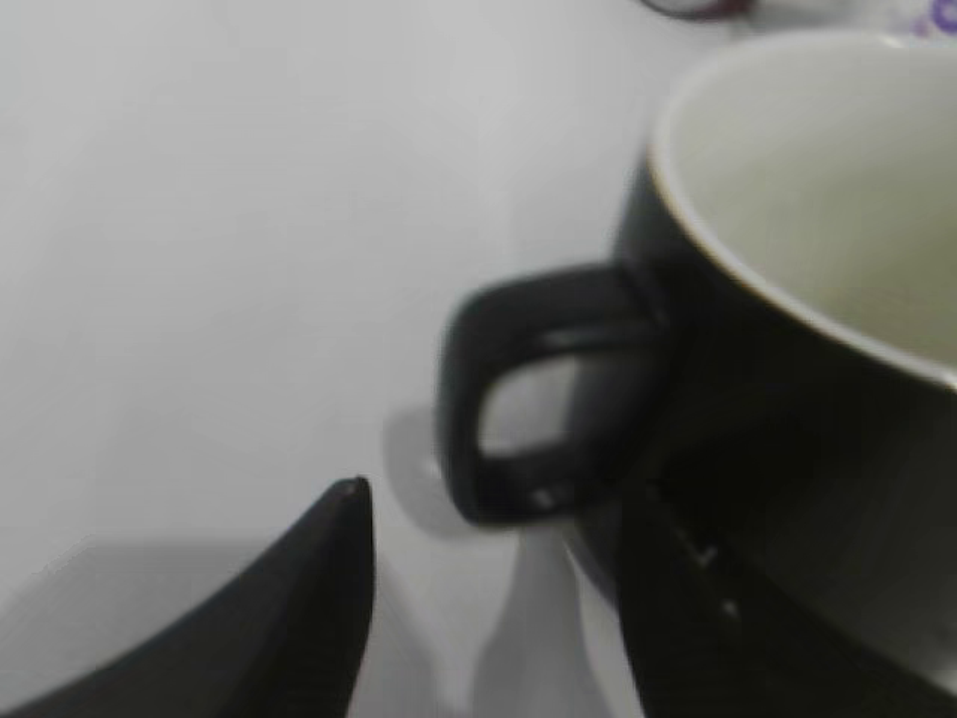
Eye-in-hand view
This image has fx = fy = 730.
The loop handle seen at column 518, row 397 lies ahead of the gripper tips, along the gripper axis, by 6 centimeters.
